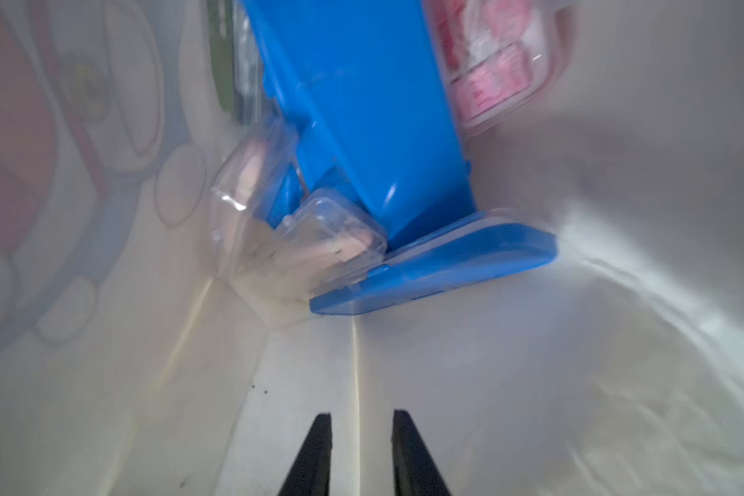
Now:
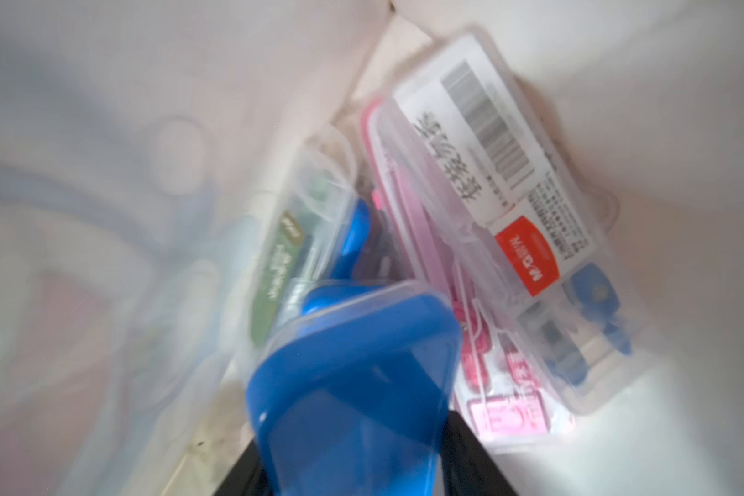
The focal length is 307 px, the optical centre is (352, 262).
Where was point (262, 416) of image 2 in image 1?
moved
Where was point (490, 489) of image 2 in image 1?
on the gripper
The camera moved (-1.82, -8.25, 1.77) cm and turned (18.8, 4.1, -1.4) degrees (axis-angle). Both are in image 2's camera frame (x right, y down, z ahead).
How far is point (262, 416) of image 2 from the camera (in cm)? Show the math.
Same point in image 1: it moved, so can't triangulate
Depth ≈ 6.6 cm
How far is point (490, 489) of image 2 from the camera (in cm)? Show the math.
Same point in image 1: it moves with the camera, so can't triangulate
Depth ≈ 6.7 cm
